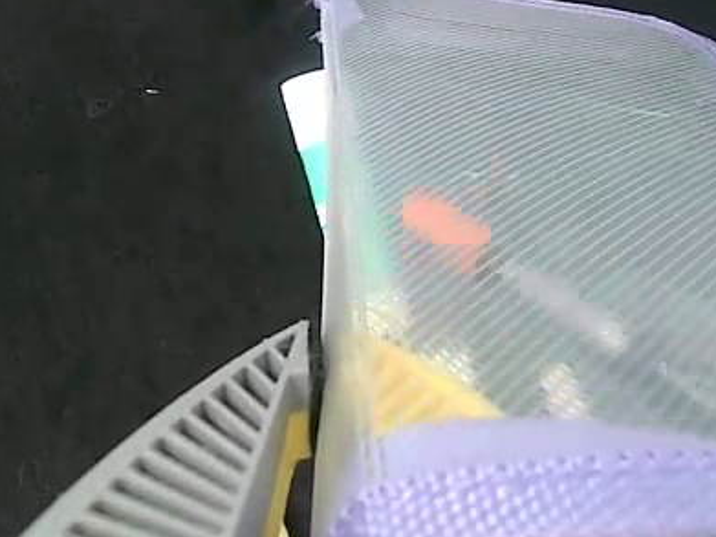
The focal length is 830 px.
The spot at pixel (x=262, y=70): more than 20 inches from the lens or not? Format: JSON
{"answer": false}
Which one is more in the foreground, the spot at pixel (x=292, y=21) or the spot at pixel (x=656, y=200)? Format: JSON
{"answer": "spot at pixel (x=656, y=200)"}
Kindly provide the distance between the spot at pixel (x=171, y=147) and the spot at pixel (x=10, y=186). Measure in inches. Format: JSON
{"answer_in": 1.9}
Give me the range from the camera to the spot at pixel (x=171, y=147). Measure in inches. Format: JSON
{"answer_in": 10.3}
